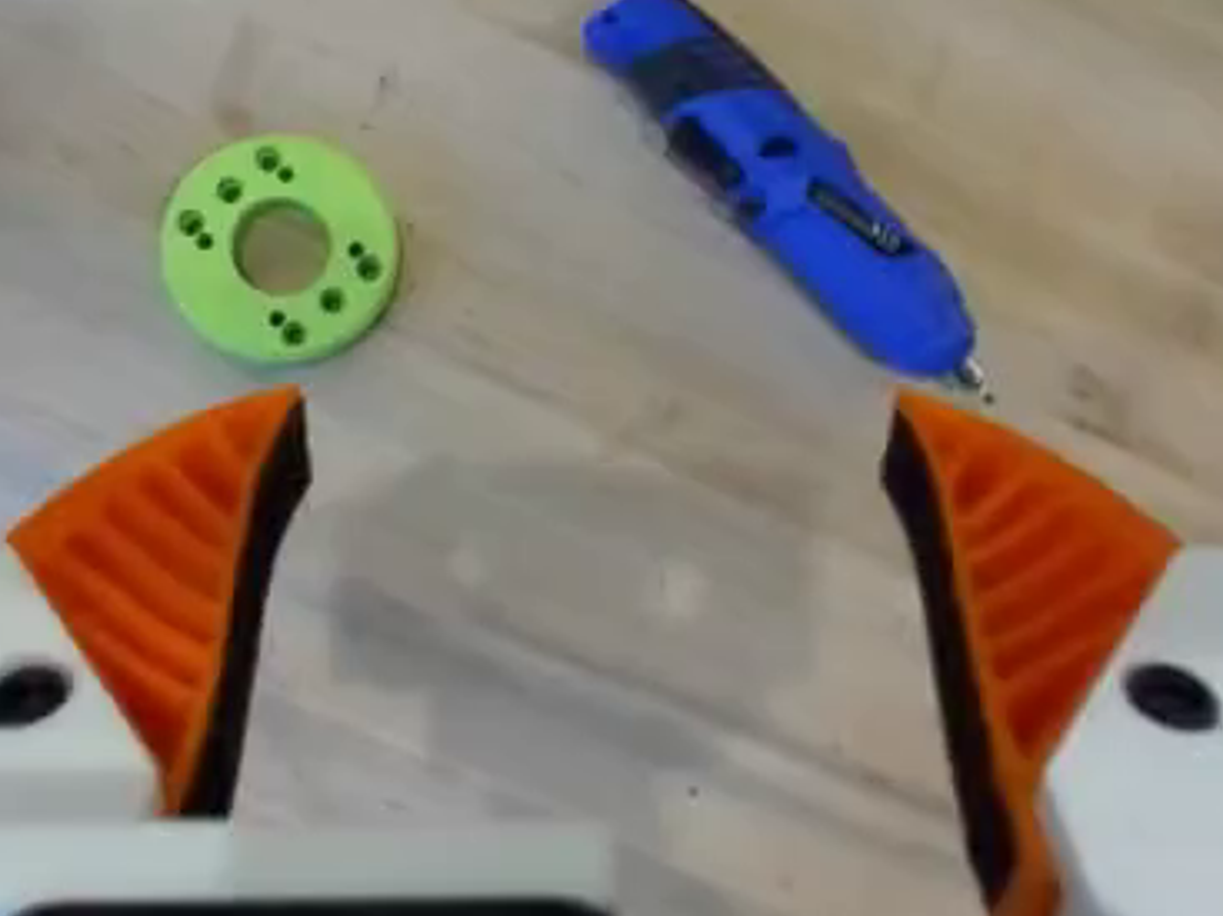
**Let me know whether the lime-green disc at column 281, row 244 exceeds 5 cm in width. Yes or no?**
Yes.

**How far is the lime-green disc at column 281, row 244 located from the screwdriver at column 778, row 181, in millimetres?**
202 mm.

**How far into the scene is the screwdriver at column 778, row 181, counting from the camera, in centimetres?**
49.0 cm.

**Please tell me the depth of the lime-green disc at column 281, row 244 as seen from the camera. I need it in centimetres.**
49.3 cm.

